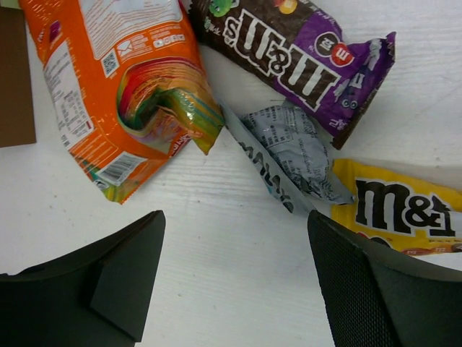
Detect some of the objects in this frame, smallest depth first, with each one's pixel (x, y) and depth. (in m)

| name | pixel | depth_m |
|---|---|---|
| purple M&M's packet | [295, 48] | 0.143 |
| yellow M&M's packet | [405, 214] | 0.149 |
| orange candy bag | [128, 87] | 0.151 |
| crumpled gray candy wrapper | [270, 144] | 0.160 |
| brown cardboard box | [16, 119] | 0.239 |

